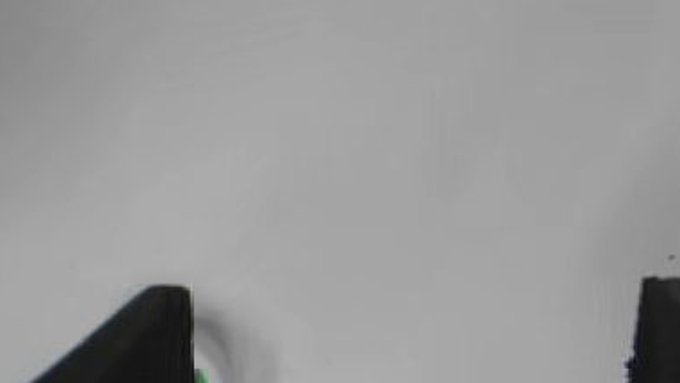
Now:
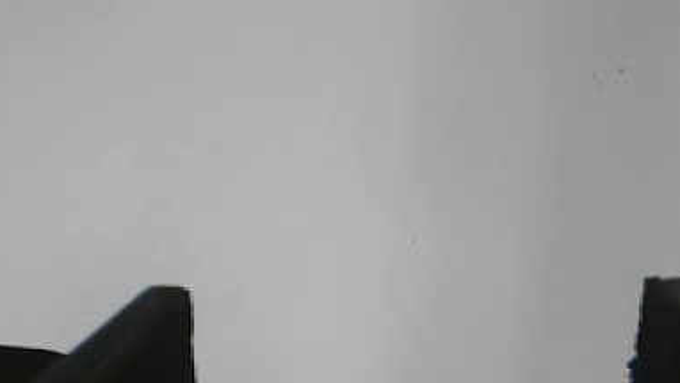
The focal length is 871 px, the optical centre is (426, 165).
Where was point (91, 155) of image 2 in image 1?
out of view
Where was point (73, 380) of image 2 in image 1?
on the gripper
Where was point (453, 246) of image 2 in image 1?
out of view
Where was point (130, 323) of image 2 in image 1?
on the gripper
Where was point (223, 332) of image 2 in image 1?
out of view
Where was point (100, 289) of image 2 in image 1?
out of view
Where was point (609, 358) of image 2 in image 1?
out of view
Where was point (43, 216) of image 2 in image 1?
out of view
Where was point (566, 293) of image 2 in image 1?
out of view
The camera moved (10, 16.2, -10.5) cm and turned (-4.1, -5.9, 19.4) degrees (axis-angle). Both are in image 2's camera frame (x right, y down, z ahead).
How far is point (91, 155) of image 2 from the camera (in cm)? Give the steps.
Same point in image 1: out of view, so can't triangulate
Estimated depth ≈ 34.2 cm
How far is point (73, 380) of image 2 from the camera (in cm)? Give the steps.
Same point in image 1: it moves with the camera, so can't triangulate
Estimated depth ≈ 9.1 cm
